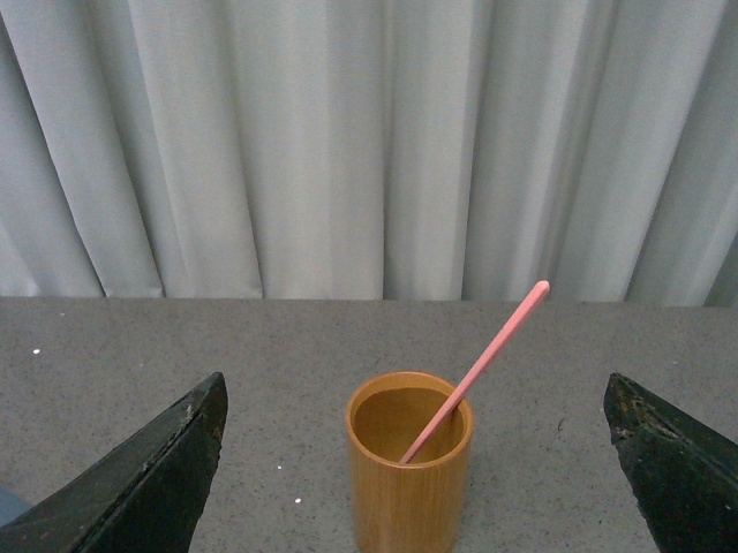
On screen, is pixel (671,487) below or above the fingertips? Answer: below
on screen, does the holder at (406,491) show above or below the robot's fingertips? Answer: below
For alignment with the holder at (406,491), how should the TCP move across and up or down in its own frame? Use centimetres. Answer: right 1.4, then down 17.9
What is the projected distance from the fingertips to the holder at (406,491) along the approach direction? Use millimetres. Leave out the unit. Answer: 101
